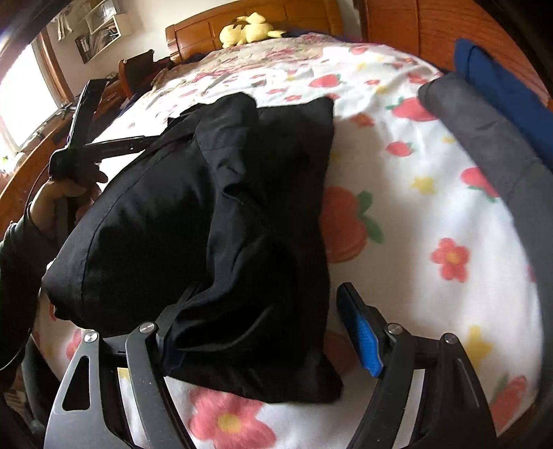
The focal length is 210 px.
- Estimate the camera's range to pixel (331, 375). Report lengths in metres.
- 0.082 m
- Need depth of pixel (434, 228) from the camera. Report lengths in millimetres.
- 119 mm
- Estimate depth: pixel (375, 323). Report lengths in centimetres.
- 7.3 cm
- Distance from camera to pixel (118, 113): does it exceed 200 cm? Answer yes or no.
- no
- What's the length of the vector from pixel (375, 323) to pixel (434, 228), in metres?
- 0.095 m
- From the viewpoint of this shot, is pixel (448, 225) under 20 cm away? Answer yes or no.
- yes
